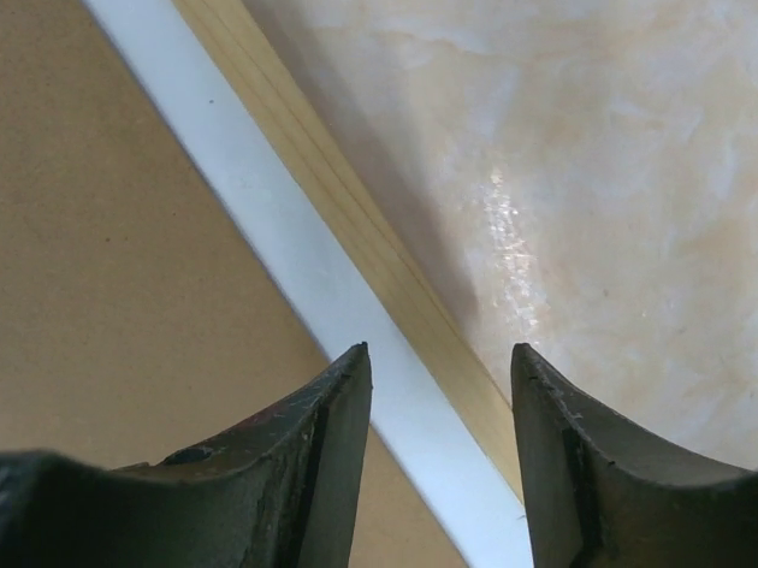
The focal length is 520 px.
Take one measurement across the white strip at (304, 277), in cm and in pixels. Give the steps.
True span ≈ 2.3 cm
Edges: (284, 292), (343, 251)
Apparent span = sqrt((343 - 284)^2 + (292 - 251)^2) = 72 px
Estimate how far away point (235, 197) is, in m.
0.16
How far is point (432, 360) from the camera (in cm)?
17.9
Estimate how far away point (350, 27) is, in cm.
15.2
